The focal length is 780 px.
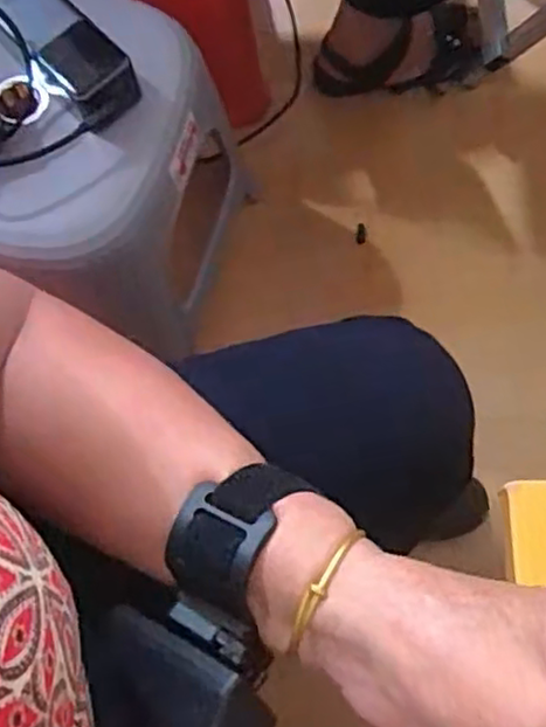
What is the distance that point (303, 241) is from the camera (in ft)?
3.007

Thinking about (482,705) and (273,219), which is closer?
(482,705)

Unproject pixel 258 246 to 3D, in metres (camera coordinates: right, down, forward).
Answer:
(-0.016, -0.141, 0.913)

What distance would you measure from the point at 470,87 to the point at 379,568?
2.765 feet

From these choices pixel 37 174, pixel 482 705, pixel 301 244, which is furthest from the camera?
pixel 301 244

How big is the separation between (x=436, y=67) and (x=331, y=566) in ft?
2.766

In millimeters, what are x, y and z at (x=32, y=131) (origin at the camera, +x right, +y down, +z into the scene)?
(-196, -191, 628)

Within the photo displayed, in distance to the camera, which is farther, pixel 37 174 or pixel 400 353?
pixel 37 174

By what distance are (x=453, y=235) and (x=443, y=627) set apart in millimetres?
745

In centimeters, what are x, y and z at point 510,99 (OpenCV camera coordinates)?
(30.2, -33.7, 96.6)

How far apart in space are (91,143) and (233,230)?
32.2cm

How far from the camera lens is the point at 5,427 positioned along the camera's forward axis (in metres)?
0.304

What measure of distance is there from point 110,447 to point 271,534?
0.073 metres

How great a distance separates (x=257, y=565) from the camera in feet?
0.888

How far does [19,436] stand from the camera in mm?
303

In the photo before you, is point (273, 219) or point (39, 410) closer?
point (39, 410)

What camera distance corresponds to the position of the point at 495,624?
244 mm

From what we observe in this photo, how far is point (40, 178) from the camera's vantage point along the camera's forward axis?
0.605 metres

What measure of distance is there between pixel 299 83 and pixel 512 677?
2.831ft

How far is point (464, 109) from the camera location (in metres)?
0.964

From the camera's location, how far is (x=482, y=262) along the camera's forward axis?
0.911 m

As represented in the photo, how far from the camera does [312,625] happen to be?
10.55 inches

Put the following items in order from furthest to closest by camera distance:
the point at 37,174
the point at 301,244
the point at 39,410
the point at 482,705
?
the point at 301,244 > the point at 37,174 > the point at 39,410 > the point at 482,705
